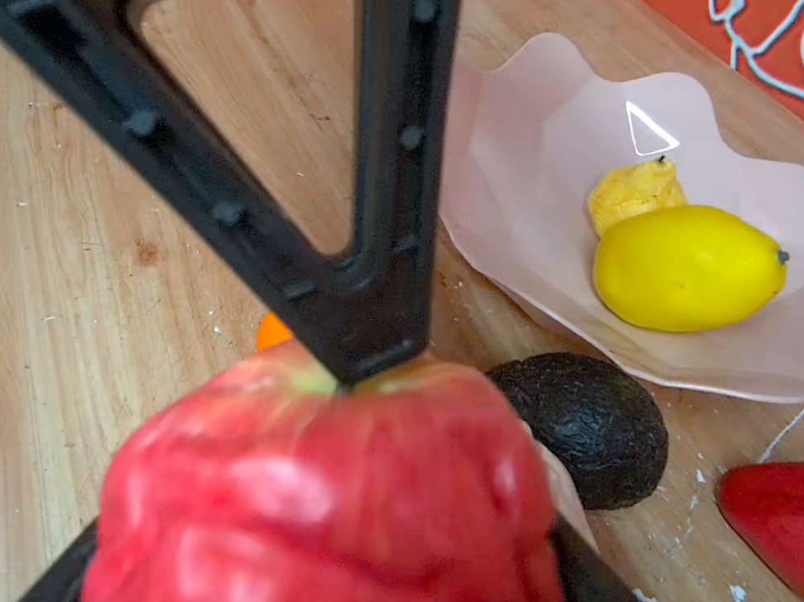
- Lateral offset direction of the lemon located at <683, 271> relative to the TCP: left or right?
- Right.
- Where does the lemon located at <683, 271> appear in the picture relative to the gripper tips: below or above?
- Above.
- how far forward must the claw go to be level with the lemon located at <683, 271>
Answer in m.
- Around 0.177 metres.
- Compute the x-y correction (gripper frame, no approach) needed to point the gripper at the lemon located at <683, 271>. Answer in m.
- Right by 0.176 metres, down by 0.055 metres.
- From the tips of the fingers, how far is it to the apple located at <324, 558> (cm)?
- Around 3.5 centimetres.
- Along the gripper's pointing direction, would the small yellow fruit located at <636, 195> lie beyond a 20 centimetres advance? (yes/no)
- Yes.
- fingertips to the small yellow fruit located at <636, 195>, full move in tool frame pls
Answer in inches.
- Right by 7.1 inches, down by 1.7 inches, forward by 9.4 inches.
